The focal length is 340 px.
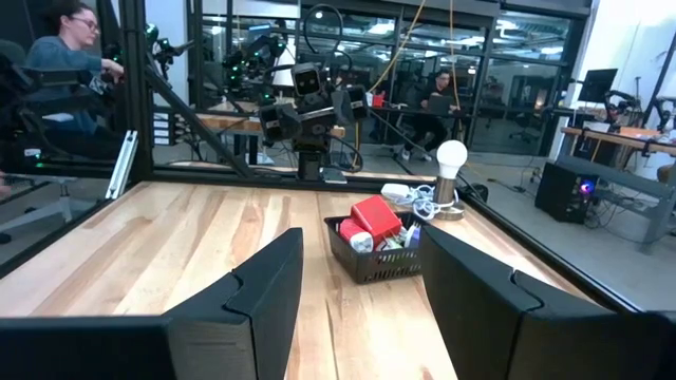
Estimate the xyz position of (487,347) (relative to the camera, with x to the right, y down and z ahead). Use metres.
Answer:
(0.030, 0.032, 0.069)

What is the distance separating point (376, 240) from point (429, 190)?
0.394 metres

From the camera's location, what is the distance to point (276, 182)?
0.777 m

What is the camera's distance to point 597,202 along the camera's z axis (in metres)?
3.188

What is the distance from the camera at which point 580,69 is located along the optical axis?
419.7cm

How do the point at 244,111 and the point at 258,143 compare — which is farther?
the point at 244,111

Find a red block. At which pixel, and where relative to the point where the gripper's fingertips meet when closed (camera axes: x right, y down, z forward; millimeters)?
[375,219], offset (40, 20, 342)

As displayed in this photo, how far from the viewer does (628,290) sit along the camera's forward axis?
6.879 ft

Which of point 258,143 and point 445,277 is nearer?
point 445,277

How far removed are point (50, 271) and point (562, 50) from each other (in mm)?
5342

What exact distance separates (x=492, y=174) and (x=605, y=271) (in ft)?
7.202

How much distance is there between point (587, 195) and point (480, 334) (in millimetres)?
3767

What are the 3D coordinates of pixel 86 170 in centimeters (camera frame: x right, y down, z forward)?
(-53.7, -4.1, 72.9)

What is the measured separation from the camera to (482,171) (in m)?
4.467

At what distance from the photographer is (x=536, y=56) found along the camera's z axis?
169.22 inches

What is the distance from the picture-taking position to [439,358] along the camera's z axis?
0.336 meters

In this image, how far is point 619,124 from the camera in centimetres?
330.9

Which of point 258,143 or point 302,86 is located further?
point 258,143
